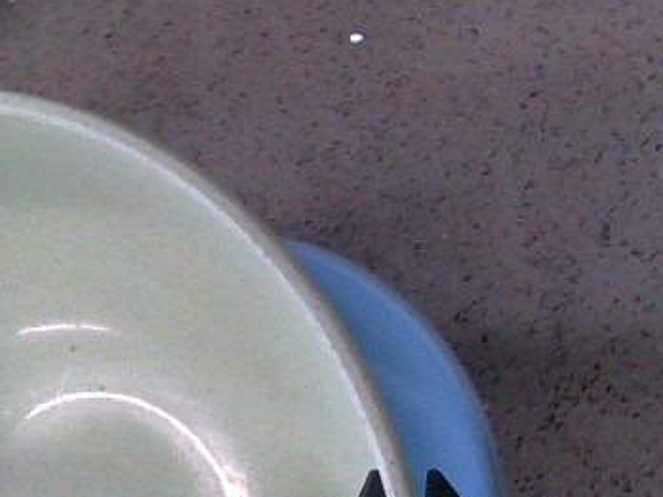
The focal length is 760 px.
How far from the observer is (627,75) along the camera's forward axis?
22.3cm

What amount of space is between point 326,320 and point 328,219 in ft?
0.485

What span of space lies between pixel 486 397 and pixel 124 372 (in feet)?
0.337

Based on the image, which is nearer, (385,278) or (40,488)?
(40,488)

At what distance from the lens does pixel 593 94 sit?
8.77 inches

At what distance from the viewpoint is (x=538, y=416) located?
0.636ft

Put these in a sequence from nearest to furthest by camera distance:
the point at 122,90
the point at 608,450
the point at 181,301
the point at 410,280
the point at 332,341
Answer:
the point at 332,341 → the point at 181,301 → the point at 608,450 → the point at 410,280 → the point at 122,90

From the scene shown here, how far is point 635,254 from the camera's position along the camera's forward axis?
0.204m

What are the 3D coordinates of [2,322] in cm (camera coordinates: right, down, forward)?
(-5.8, 1.3, 13.3)

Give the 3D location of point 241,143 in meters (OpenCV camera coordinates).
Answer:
(-0.029, -0.033, 0.245)

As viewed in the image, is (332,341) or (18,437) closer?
(332,341)

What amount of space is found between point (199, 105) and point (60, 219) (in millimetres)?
146

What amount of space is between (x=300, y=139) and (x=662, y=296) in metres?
0.114

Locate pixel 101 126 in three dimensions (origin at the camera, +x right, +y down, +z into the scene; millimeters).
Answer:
(-25, -13, 82)

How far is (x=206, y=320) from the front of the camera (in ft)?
0.396

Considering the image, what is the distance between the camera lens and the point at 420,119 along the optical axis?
9.16 inches

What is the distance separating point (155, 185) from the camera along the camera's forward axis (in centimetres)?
8.9

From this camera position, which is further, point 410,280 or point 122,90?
point 122,90

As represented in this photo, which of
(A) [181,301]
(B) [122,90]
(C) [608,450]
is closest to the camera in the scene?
(A) [181,301]

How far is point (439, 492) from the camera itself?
0.092m

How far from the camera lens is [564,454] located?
0.189m

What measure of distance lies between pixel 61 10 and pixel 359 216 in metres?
0.144
